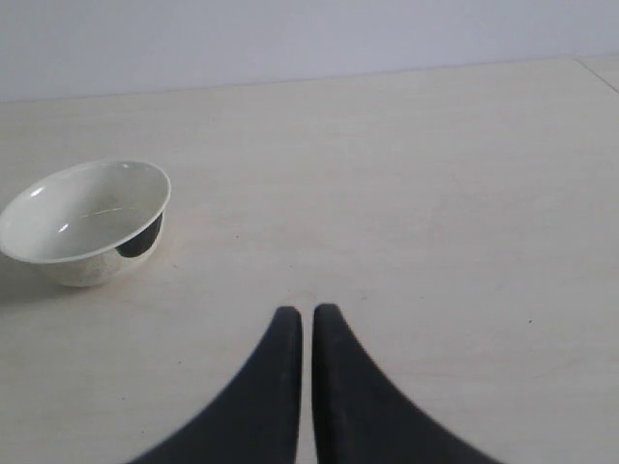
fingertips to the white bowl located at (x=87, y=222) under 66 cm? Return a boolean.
True
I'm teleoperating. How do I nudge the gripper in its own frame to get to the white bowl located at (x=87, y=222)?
18.6 cm to the left / 8.0 cm down / 28.4 cm forward
